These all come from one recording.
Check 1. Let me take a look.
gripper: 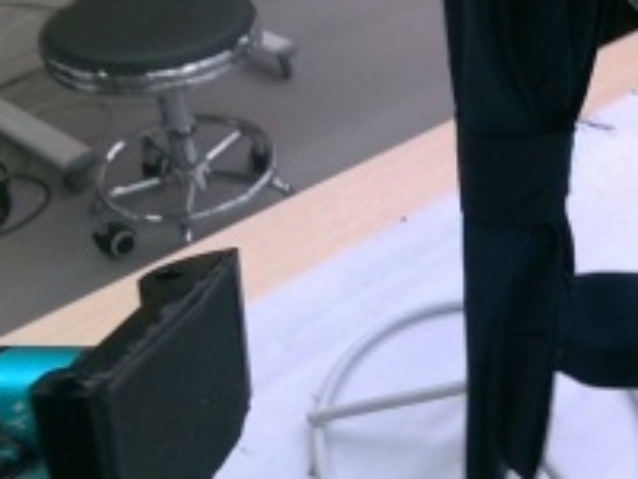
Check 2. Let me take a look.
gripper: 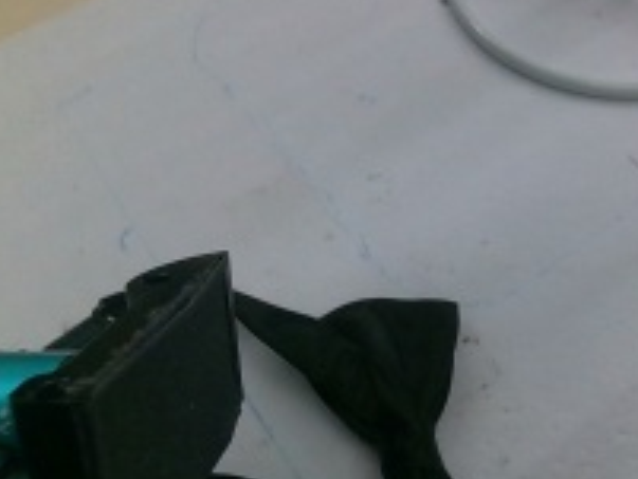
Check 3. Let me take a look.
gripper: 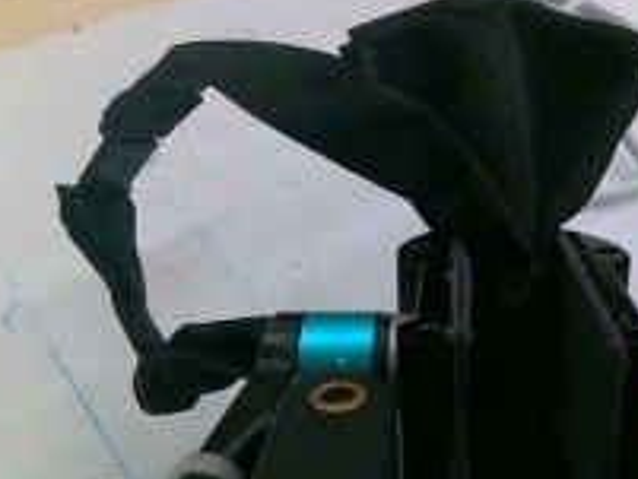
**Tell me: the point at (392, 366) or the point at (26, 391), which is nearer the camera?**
point at (392, 366)

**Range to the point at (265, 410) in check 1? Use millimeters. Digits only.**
287

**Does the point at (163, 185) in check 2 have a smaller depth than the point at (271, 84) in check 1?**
yes

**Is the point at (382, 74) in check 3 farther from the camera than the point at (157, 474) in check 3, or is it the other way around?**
point at (157, 474) in check 3

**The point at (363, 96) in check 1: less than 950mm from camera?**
no

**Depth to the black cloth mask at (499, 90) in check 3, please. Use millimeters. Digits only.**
80

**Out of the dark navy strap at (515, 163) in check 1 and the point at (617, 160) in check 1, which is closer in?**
dark navy strap at (515, 163) in check 1

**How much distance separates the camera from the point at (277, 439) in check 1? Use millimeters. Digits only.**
276

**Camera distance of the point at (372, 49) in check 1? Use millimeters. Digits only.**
1855

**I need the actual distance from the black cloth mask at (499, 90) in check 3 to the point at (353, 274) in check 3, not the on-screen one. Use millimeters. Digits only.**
146

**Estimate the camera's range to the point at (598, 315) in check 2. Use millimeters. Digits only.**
191

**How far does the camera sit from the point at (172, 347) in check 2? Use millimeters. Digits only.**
84

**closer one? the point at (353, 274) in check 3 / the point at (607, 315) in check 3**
point at (607, 315) in check 3

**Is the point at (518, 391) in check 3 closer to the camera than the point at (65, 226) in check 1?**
yes

